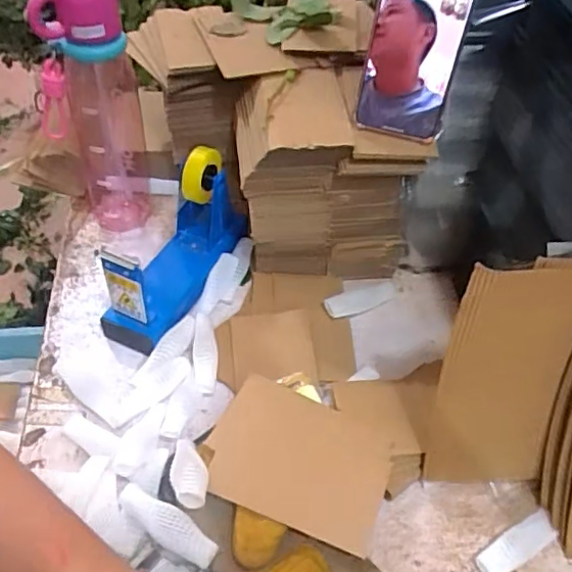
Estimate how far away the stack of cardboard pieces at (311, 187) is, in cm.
62.4
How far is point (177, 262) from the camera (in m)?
0.544
